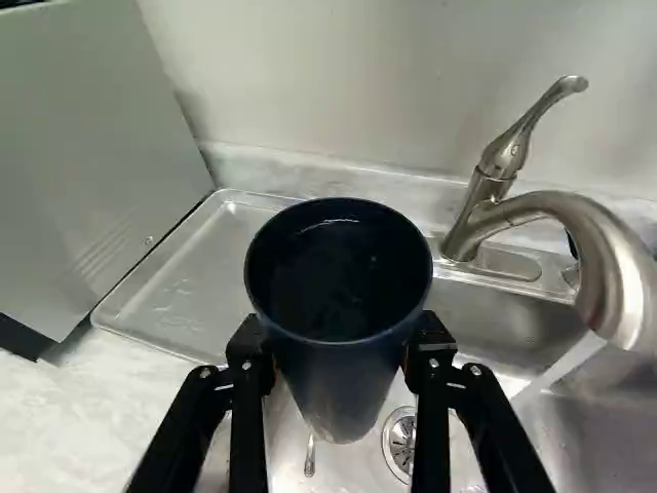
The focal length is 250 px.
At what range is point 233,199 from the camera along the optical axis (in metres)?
0.518

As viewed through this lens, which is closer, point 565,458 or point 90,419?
point 90,419

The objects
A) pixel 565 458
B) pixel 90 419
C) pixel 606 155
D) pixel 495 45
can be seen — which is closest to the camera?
pixel 90 419

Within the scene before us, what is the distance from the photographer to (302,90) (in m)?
0.392

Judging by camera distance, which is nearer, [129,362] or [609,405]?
[129,362]

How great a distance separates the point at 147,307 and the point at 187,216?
0.179 meters

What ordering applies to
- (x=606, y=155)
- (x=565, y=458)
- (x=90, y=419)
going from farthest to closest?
(x=565, y=458) > (x=606, y=155) > (x=90, y=419)

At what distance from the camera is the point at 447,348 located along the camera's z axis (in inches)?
4.70

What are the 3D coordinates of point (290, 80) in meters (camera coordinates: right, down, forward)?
(-0.075, -0.275, 0.385)

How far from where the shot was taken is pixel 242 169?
1.641 feet

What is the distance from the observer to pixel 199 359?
301 millimetres

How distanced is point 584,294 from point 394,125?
338mm

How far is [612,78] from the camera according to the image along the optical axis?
283 millimetres

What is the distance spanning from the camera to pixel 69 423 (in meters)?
0.261

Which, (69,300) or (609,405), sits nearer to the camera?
(69,300)

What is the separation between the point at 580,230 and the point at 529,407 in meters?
0.426

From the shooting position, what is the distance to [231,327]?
13.03 inches

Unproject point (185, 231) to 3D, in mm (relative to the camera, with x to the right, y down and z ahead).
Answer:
(-273, -42, 439)

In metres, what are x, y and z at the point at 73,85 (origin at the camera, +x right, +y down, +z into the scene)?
(-0.290, -0.186, 0.257)

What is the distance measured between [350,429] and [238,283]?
29.7cm

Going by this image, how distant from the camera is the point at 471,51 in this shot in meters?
0.305

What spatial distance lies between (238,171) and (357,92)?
0.279 meters

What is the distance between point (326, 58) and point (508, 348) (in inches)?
22.69
